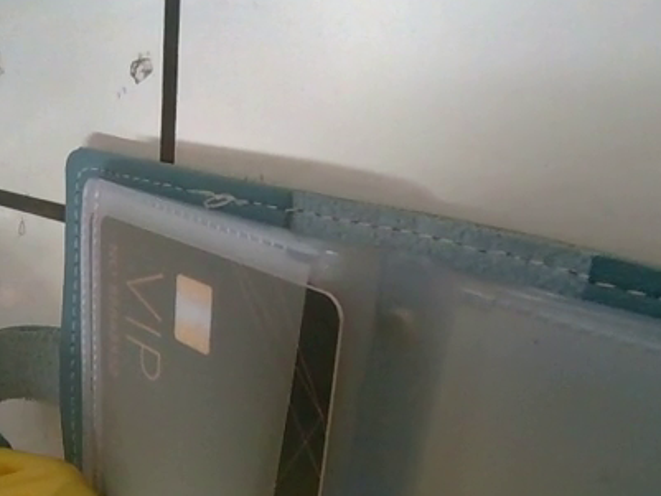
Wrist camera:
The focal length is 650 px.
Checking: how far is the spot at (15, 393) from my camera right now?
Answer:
14.6 cm
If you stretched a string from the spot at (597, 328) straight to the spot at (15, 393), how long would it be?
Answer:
12.9 cm
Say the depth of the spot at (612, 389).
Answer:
7.3 cm
